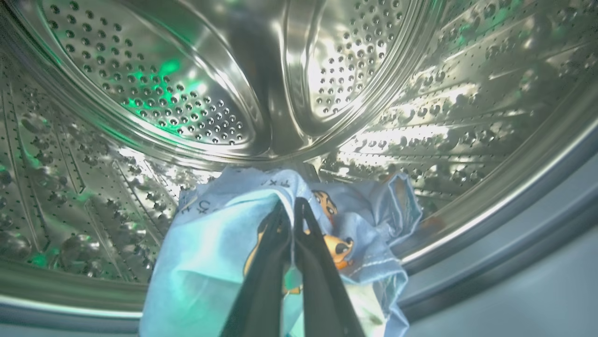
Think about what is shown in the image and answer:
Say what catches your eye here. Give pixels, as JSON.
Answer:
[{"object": "clothes", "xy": [210, 243]}]

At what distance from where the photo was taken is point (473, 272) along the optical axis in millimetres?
101
